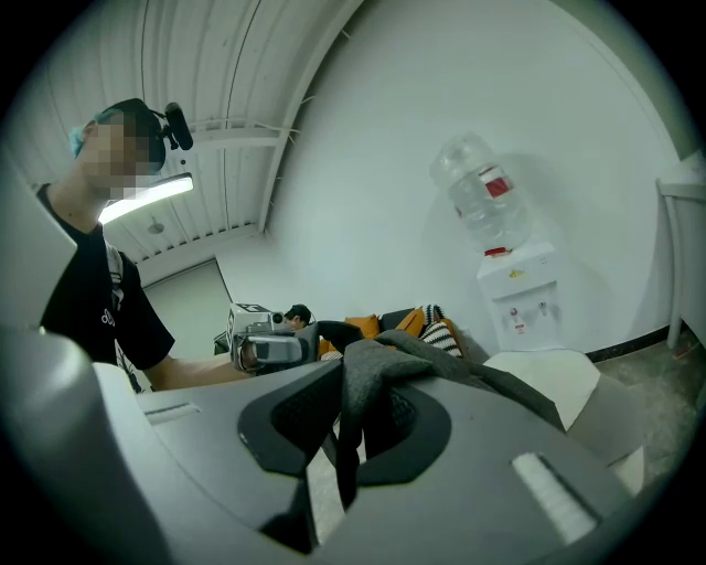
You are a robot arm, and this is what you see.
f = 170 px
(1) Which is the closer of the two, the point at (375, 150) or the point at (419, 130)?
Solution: The point at (419, 130)
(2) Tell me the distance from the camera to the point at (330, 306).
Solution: Roughly 7.0 ft
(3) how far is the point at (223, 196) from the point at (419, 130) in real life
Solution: Roughly 8.1 ft
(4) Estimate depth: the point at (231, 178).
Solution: Roughly 5.4 ft
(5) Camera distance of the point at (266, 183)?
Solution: Roughly 6.2 ft
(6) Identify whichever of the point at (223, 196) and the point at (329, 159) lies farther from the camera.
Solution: The point at (223, 196)
